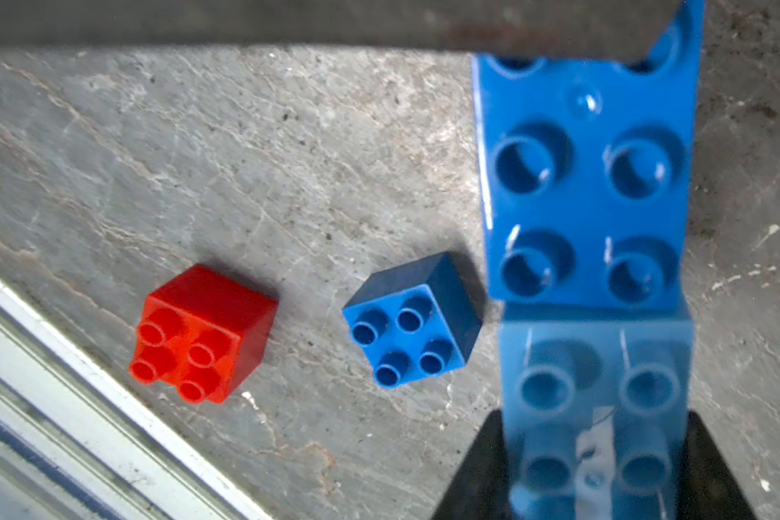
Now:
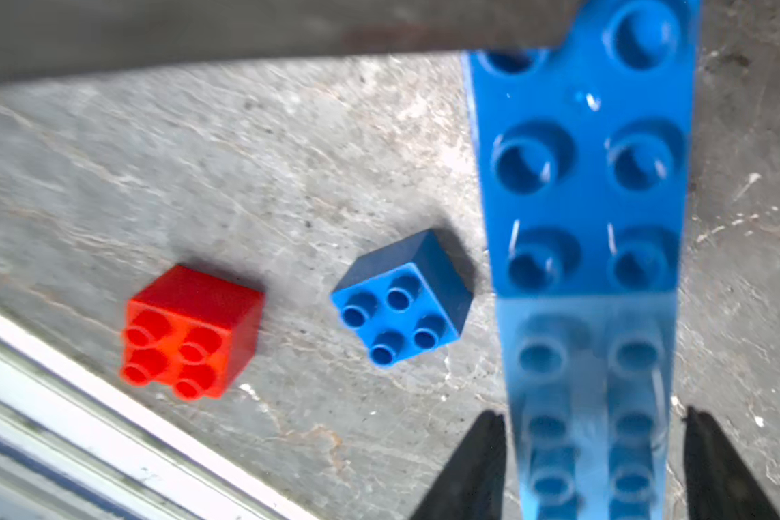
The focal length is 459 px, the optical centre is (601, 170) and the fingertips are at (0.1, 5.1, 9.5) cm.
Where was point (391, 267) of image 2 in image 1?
[405, 287]
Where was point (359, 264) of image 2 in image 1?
[373, 281]
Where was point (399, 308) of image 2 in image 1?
[409, 329]
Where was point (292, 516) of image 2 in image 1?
out of view
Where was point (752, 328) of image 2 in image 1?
[763, 384]
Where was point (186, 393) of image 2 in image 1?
[189, 395]
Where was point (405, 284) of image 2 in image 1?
[417, 306]
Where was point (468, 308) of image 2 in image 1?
[476, 336]
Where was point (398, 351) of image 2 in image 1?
[403, 373]
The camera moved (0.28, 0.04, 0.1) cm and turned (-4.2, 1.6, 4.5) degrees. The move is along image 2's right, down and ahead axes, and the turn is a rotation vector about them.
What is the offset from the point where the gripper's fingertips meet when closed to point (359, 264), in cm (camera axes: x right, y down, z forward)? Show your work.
Match in image 1: (373, 281)
Lens distortion: small, but non-square pixels can throw off triangulation
Depth by eye ≈ 15.7 cm
Right of the camera ≈ -8.3 cm
Down from the camera ≈ 3.0 cm
Offset = (right, down, depth) − fingertips = (-8.3, 3.0, 15.7) − (0.1, 5.1, 9.5) = (-8.4, -2.1, 6.2) cm
If I closed now, would that point be between the fingertips? no
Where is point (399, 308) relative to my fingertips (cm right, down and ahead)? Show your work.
Match in image 1: (409, 329)
Lens distortion: small
Corrected for the turn = (409, 329) rotated by (4.2, -1.6, -4.5) degrees = (410, 309)
Disparity in x = 410 − 399 = 11 px
Pixels from centre = 410 − 601 = -191 px
Depth = (focal length × move right − pixels from centre × move ahead) / disparity = (459 × 0.28 − (-191) × 0.1) / 11 = (128.52 − (-19.1)) / 11 = 147.62 / 11 = 13.4 cm
Right of the camera ≈ -5.9 cm
Down from the camera ≈ 3.8 cm
Offset = (right, down, depth) − fingertips = (-5.9, 3.8, 13.4) − (0.1, 5.1, 9.5) = (-6.0, -1.3, 3.9) cm
If I closed now, would that point be between the fingertips? no
